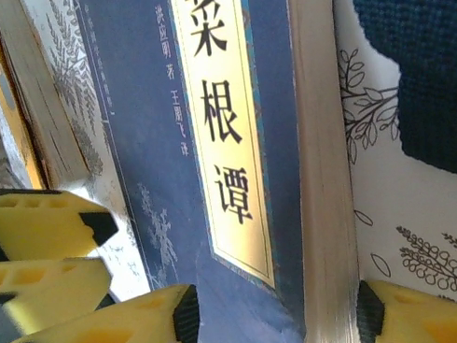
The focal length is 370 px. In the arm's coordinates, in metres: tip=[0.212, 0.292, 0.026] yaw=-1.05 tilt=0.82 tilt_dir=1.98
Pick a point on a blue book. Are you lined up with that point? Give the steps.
Blue book: pixel (187, 32)
Where the gripper would land, going straight down: (283, 296)
Error right in the image: about -0.034 m
Error up in the image: about 0.065 m
Image right, in the arm's axes = (cos(yaw), sin(yaw)) = (cos(-1.05), sin(-1.05)) = (0.498, -0.867)
Image up, in the arm's axes = (-sin(yaw), cos(yaw)) = (0.867, 0.498)
Move = error right * image right + error up * image up = -0.034 * (0.498, -0.867) + 0.065 * (0.867, 0.498) = (0.039, 0.062) m
New position = tip + move = (0.212, 0.292) + (0.039, 0.062) = (0.251, 0.354) m
Length of the move = sqrt(0.039^2 + 0.062^2) = 0.073 m
Lined up (within 0.02 m)? 0.073 >= 0.02, so no
